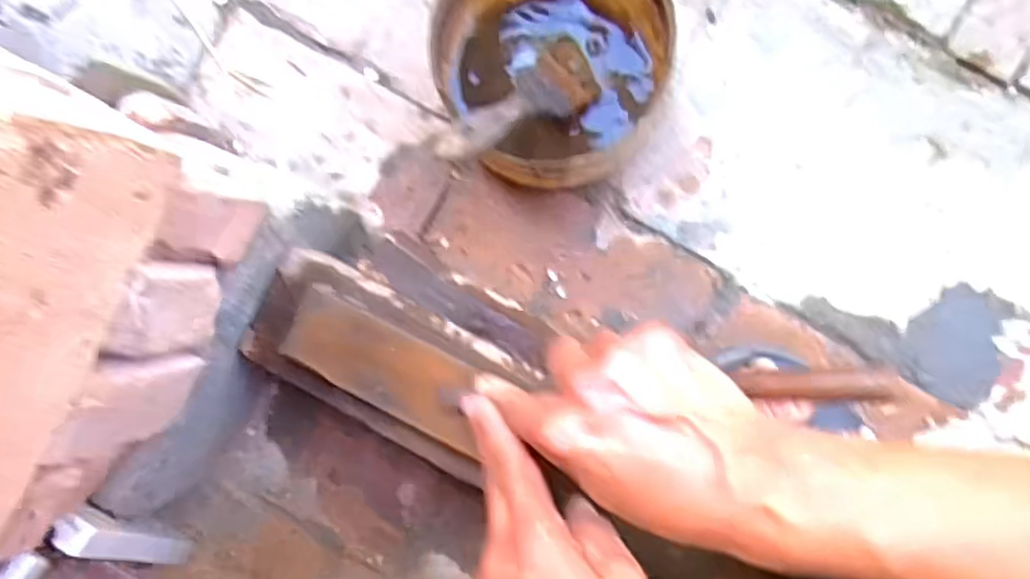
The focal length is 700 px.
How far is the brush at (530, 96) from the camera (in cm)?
45.4
